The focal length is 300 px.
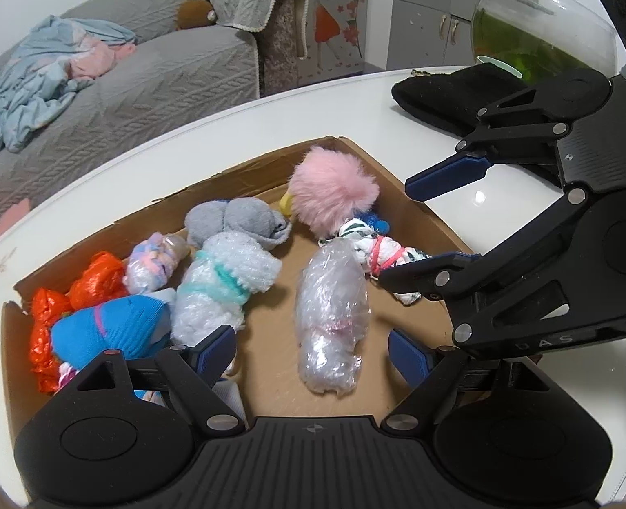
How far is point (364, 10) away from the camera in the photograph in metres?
1.179

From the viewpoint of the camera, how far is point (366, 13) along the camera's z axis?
1.199m

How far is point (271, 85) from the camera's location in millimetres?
1058

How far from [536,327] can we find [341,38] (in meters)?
1.616

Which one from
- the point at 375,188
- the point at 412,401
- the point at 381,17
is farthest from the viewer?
the point at 381,17

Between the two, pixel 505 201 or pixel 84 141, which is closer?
pixel 505 201

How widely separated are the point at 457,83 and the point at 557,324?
1.184 ft

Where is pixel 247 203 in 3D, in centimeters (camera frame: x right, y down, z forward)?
(-4.3, -3.3, 19.6)

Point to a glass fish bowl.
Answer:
(540, 34)

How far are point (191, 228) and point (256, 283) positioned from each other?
6.8 cm

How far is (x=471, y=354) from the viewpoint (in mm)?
92

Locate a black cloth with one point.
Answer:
(449, 92)

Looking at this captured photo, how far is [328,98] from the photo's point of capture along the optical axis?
1.249 ft

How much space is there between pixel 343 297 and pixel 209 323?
7.5 cm

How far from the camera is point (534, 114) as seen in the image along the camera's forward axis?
0.106 meters

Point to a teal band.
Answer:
[221,287]

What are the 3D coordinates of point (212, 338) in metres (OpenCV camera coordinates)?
(-0.044, 0.037, 0.126)

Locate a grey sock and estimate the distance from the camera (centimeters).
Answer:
(237, 223), 19.2 centimeters

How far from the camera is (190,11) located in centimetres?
93.5

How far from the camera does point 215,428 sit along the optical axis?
0.055 metres

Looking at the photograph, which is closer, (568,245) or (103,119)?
(568,245)

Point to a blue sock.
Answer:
[106,329]

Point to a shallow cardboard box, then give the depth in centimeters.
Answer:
(417,215), 19.5 centimeters
